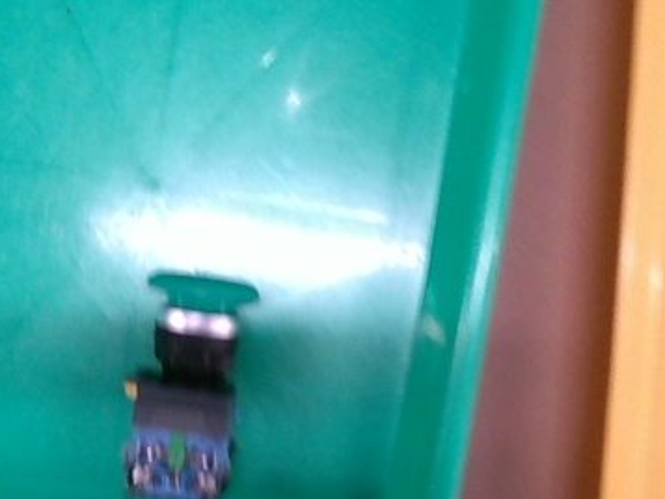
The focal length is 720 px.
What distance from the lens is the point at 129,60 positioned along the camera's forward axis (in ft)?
0.89

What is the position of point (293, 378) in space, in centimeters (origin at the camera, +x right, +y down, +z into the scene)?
(-1.5, 4.9, 26.9)

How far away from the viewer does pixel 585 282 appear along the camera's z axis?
0.28 metres

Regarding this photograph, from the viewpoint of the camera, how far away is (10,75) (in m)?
0.27

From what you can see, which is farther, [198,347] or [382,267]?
[382,267]

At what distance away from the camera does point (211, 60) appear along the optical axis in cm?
27.3

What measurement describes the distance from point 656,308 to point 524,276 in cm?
4.8

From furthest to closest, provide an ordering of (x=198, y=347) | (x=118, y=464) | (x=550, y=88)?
(x=550, y=88) → (x=118, y=464) → (x=198, y=347)

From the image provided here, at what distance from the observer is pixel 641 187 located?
255mm

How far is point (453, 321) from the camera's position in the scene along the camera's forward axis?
0.26 metres

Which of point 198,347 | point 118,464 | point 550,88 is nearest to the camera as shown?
point 198,347

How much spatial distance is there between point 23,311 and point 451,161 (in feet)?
0.55

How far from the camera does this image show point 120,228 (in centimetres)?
26.6

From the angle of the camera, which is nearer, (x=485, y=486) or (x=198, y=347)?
(x=198, y=347)

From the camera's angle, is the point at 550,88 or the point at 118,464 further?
the point at 550,88

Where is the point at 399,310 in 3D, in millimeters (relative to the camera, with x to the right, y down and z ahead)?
(25, 23, 274)

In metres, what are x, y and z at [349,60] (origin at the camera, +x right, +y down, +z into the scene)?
(0.006, -0.070, 0.278)

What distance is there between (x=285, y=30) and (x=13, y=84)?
0.332ft

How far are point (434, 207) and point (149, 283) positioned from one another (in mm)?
110

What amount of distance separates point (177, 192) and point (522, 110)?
0.415 ft

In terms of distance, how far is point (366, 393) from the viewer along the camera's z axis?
0.888 feet

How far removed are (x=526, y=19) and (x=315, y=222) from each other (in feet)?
0.33

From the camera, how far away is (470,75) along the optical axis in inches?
10.89
